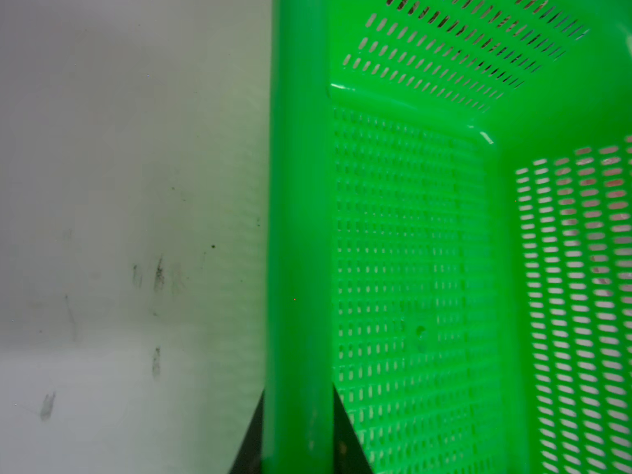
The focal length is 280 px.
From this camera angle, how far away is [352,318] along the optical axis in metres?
0.17

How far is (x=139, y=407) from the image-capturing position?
0.12 metres

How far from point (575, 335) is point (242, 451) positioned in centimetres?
22.9

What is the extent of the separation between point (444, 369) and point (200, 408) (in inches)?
6.03

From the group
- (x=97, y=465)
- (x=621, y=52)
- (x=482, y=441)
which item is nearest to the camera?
(x=97, y=465)

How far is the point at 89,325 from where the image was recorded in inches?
4.39

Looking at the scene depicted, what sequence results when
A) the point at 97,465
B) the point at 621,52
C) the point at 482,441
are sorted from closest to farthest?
the point at 97,465 < the point at 621,52 < the point at 482,441

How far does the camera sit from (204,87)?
14.4 centimetres

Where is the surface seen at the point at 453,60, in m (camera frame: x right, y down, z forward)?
(0.082, -0.100, 0.172)

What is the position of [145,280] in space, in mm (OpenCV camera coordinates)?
(-79, 19, 123)

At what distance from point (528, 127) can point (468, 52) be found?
0.270 ft

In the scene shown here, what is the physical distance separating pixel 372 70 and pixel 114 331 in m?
0.19

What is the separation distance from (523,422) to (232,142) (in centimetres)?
26.8

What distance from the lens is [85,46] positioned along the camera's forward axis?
119 millimetres

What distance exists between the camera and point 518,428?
21.1 centimetres

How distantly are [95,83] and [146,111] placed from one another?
0.02 m

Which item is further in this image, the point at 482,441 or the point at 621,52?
the point at 482,441

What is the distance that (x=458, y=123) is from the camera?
21.8 cm

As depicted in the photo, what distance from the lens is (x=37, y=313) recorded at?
0.340 feet

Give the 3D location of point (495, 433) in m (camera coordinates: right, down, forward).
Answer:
(0.124, 0.128, 0.204)

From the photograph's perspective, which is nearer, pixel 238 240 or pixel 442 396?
pixel 238 240

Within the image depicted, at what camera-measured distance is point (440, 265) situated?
0.20 m

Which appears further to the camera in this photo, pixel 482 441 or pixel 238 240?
pixel 482 441
